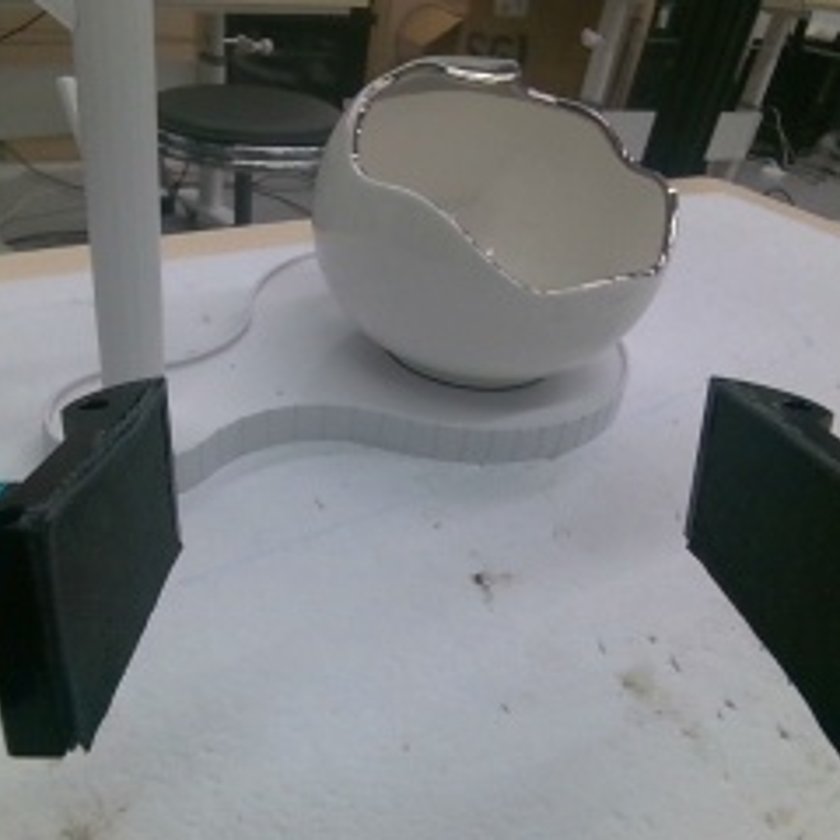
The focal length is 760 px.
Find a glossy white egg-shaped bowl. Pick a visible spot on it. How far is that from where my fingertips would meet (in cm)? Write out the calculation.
Where the fingertips would meet: at (432, 470), depth ≈ 11.4 cm
Glossy white egg-shaped bowl: at (495, 222), depth ≈ 34.1 cm
Forward = object depth − fingertip depth = 34.1 − 11.4 = 22.7 cm
Right of the fingertips ≈ 4.7 cm
Down from the fingertips ≈ -9.6 cm
Total distance = √(forward² + right² + down²) = √(22.7² + 4.7² + (-9.6)²) = 25.1 cm
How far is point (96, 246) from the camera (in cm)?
21.7
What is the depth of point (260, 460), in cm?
26.7
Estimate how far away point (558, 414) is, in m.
0.293
